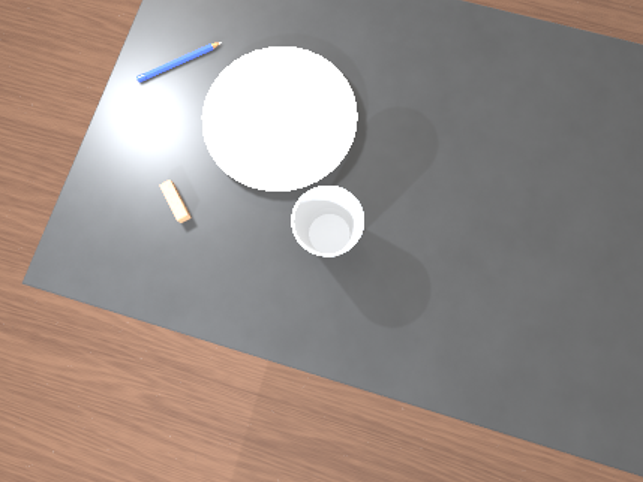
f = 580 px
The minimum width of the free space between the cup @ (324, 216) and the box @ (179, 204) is 0.139 m.
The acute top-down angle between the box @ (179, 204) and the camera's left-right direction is 61°.
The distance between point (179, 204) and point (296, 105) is 0.193 m.
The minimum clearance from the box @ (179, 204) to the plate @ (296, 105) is 0.057 m.
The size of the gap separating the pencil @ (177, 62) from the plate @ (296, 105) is 0.038 m.
